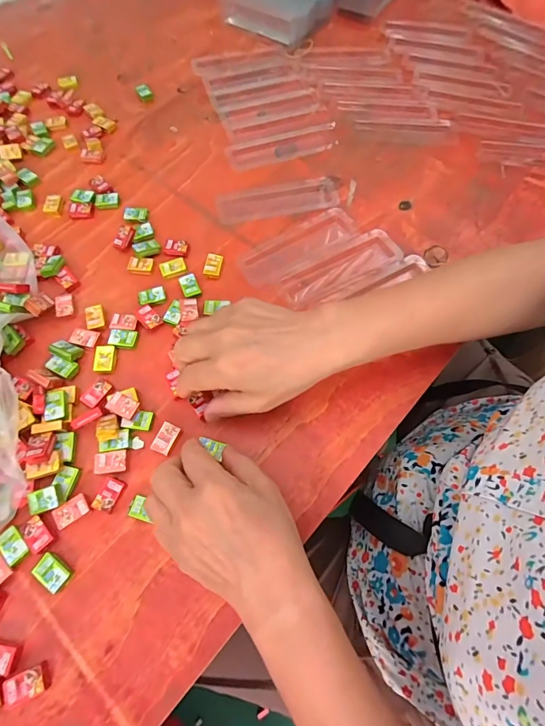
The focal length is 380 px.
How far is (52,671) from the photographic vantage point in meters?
0.258

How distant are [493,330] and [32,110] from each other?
61.7 centimetres

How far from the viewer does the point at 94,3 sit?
1.959 ft

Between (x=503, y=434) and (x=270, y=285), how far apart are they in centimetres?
24.3

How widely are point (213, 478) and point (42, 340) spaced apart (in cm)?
23.5

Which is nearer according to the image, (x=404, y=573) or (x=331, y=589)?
(x=404, y=573)

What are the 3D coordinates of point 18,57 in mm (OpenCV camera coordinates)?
(-373, -449, 555)

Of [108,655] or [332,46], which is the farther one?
[332,46]

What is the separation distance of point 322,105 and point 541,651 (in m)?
0.576

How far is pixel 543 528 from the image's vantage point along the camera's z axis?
0.204 m

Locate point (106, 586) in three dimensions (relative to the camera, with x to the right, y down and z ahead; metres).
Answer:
(-0.123, 0.167, 0.281)

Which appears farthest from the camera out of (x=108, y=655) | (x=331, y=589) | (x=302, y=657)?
(x=331, y=589)

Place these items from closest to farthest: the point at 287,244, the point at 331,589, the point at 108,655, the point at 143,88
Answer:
the point at 108,655 < the point at 331,589 < the point at 287,244 < the point at 143,88

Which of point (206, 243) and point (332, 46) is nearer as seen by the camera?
point (206, 243)

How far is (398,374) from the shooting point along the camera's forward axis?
0.355 metres

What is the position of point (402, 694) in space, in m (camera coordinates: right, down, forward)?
(0.104, 0.264, 0.301)

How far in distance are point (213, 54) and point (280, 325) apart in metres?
0.513

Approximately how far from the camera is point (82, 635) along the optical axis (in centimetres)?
26.8

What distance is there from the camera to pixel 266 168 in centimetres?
46.1

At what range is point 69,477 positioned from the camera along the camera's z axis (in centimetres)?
30.6

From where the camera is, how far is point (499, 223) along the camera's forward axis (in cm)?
42.6

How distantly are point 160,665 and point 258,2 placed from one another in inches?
30.53

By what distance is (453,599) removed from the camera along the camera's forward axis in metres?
0.224
